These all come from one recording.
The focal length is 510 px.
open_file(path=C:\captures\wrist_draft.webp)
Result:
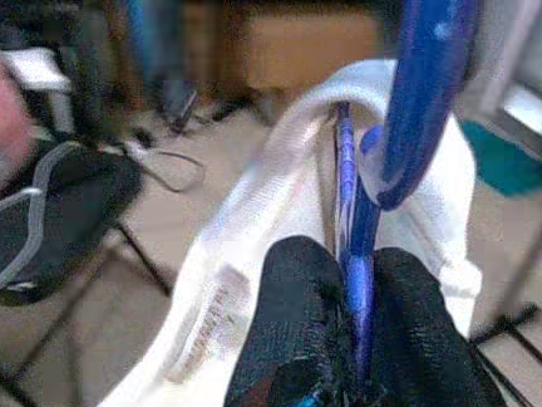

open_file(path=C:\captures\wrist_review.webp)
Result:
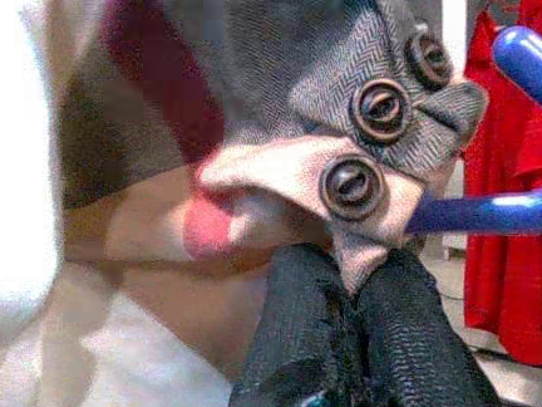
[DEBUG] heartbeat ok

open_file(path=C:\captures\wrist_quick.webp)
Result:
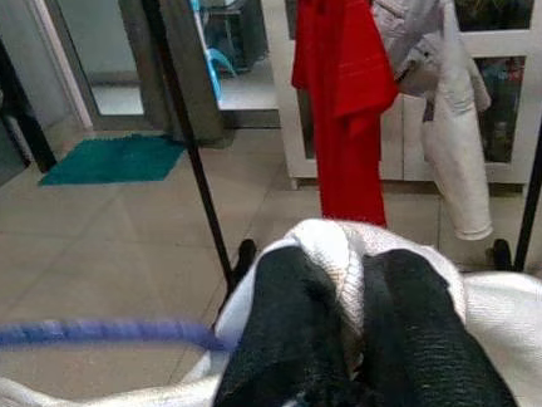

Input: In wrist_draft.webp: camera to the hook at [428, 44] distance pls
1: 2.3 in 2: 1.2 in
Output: 1: 2.3 in
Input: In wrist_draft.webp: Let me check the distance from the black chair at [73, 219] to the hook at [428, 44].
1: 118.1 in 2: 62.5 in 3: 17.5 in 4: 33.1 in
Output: 4: 33.1 in
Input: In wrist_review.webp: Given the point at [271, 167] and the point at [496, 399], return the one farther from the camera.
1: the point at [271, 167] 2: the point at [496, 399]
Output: 1: the point at [271, 167]
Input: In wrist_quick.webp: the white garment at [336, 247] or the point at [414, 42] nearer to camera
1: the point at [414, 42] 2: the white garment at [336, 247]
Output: 2: the white garment at [336, 247]
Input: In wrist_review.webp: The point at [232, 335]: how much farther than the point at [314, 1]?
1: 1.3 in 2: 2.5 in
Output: 1: 1.3 in
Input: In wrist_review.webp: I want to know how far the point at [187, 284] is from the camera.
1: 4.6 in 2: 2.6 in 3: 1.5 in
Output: 1: 4.6 in
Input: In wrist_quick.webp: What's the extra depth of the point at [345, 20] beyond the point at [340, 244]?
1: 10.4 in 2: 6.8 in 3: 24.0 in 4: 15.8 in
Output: 3: 24.0 in
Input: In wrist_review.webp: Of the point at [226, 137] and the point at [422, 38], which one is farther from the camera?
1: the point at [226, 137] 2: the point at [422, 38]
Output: 1: the point at [226, 137]
